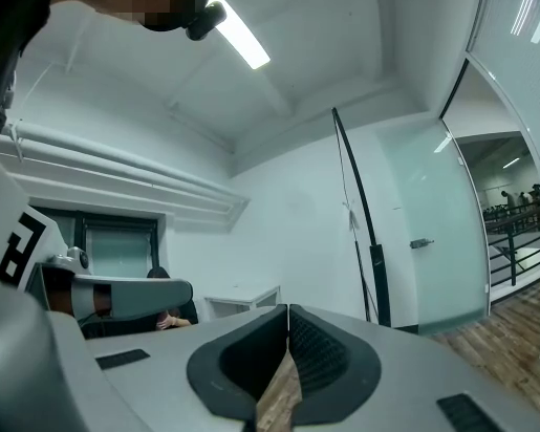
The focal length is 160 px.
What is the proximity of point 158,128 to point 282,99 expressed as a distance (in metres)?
1.77

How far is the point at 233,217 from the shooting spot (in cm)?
255.4

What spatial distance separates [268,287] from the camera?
1870mm

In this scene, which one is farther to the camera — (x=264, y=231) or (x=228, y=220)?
(x=228, y=220)

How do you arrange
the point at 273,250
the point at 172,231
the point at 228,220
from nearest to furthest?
1. the point at 172,231
2. the point at 273,250
3. the point at 228,220

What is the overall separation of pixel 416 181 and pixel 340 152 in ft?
3.05

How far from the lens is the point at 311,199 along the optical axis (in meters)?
1.88

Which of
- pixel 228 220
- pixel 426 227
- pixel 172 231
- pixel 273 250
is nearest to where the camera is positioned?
pixel 426 227

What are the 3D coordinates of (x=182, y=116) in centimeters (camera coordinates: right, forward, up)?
(-131.8, 204.9, 148.2)

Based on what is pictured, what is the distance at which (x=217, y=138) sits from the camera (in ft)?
8.55

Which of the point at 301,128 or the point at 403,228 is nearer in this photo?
the point at 403,228

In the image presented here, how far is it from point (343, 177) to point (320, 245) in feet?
2.77

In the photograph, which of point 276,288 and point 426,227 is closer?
point 426,227

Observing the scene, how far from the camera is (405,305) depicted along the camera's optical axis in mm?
1145

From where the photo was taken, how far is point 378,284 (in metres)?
0.39

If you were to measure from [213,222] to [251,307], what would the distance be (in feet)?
4.54

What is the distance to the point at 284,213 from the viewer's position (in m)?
2.06

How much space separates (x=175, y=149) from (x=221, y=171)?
835mm

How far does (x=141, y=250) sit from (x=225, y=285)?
1.25 m

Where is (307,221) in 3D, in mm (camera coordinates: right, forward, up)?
(454, 1865, -68)

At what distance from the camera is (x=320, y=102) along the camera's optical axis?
2.05 meters

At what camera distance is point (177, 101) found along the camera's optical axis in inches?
72.52

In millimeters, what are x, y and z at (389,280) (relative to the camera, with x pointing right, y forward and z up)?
(1222, 1283, -658)
